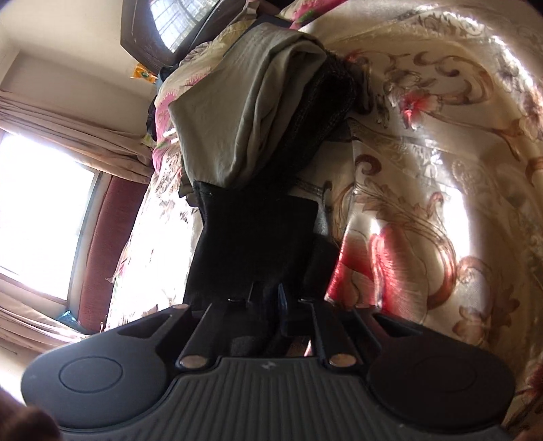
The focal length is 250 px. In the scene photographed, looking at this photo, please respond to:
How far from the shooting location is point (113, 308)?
1.055 metres

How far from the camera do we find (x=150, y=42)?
37.14 inches

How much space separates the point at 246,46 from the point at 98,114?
2.257 m

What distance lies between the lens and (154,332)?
0.067 m

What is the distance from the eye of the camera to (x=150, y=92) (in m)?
1.828

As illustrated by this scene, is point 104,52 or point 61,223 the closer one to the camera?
point 104,52

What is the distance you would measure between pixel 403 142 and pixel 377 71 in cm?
6.0

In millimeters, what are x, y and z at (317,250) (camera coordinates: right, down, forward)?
(30, 13, 147)

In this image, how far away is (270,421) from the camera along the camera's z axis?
0.038m

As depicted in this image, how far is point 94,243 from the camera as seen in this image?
1887 mm

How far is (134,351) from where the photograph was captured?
0.182ft

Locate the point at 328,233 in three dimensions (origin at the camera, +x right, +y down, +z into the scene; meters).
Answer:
(0.038, 0.003, 0.156)

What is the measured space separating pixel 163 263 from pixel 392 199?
0.494 meters

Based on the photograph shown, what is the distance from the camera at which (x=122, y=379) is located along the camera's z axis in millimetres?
45

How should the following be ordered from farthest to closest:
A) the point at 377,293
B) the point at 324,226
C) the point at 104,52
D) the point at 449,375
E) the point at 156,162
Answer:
1. the point at 104,52
2. the point at 156,162
3. the point at 324,226
4. the point at 377,293
5. the point at 449,375

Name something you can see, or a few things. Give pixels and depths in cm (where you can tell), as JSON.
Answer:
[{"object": "black pants", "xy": [251, 237]}, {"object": "bedspread", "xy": [424, 169], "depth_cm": 9.7}]

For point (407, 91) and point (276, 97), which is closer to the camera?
point (407, 91)

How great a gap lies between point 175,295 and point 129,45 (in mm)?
1377
